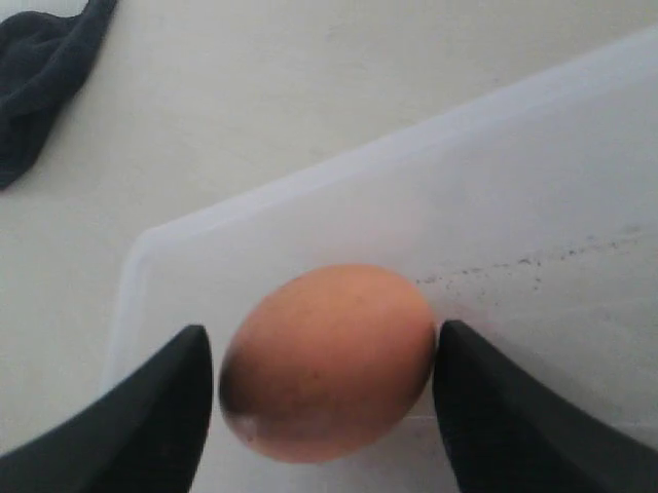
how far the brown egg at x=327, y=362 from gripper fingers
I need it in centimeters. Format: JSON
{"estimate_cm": 2}
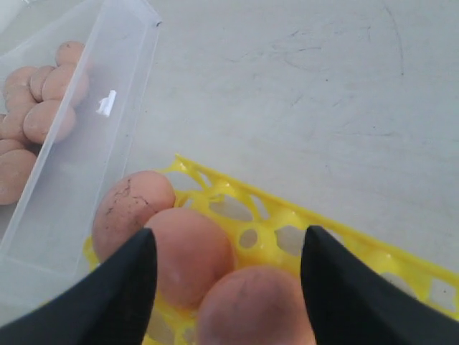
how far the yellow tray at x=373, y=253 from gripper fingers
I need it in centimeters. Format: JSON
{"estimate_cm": 9}
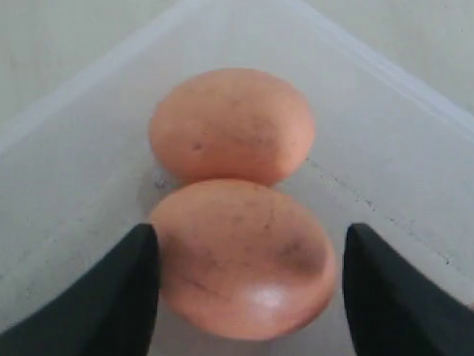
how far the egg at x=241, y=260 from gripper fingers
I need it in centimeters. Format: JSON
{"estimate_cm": 1}
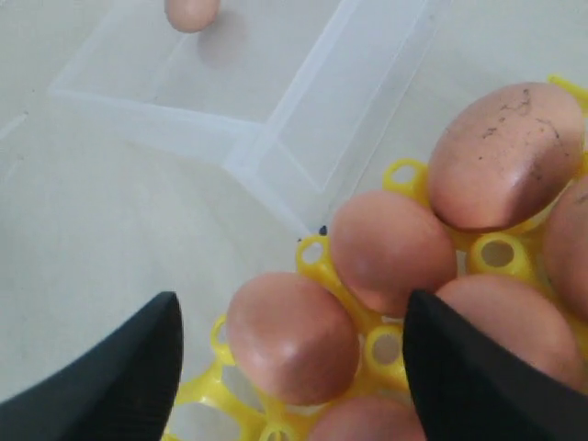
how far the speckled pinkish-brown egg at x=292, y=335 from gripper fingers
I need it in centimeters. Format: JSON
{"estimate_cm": 3}
